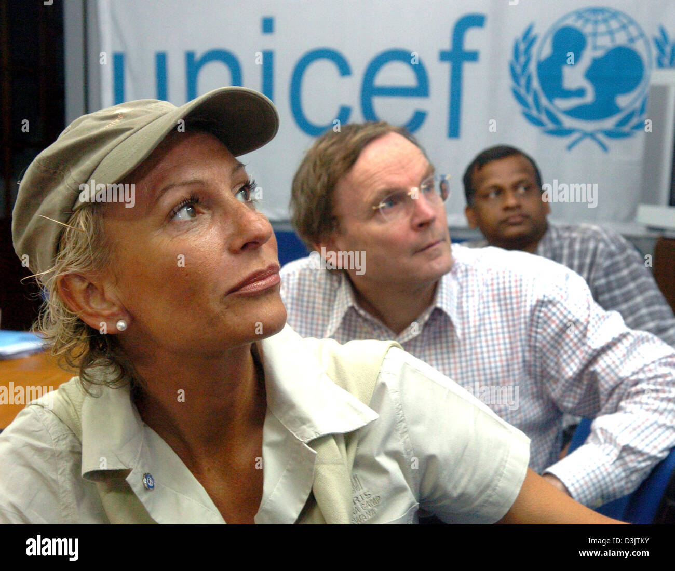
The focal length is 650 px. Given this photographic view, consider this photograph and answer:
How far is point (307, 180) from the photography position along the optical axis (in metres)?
2.02

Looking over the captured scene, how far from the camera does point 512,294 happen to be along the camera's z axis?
1692 millimetres

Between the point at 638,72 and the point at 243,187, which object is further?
the point at 638,72

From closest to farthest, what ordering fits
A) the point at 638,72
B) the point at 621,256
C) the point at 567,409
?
the point at 567,409, the point at 621,256, the point at 638,72

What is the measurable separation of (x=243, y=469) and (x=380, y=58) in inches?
96.8

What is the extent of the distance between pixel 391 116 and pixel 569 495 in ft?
6.88

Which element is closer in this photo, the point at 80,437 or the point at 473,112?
the point at 80,437

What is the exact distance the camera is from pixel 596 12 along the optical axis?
289 cm

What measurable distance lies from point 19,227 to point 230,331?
14.7 inches

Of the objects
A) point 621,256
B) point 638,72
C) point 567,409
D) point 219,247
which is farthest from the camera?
point 638,72

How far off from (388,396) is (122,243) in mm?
449

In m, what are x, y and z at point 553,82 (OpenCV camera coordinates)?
(0.98, -0.92, 2.96)

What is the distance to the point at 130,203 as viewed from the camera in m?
0.92

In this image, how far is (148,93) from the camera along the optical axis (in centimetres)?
330

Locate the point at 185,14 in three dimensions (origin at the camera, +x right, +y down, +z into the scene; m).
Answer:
(-0.74, -1.33, 3.20)

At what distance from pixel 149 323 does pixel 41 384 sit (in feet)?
2.93

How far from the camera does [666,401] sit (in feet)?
4.84

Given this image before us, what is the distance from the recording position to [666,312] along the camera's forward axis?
231 centimetres

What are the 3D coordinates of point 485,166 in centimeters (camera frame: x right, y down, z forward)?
(63, -50, 277)

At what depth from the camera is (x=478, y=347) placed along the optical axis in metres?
1.69

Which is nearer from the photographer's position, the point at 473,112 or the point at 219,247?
the point at 219,247

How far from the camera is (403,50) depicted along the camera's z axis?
304 cm

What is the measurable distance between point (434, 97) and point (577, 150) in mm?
693
